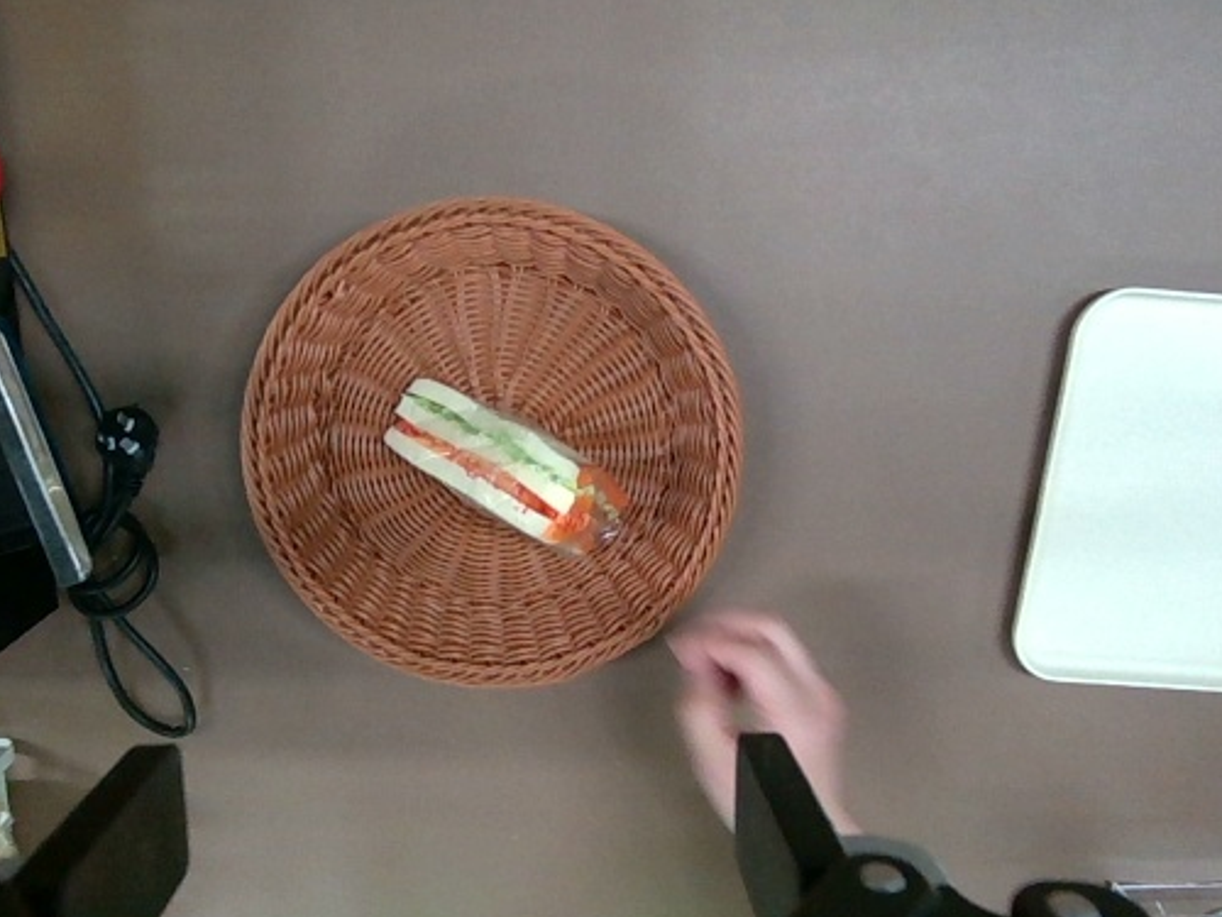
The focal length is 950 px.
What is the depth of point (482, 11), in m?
0.549
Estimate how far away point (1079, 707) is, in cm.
65.1
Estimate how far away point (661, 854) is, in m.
0.676
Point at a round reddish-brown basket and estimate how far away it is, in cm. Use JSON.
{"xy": [514, 301], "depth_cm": 57.5}
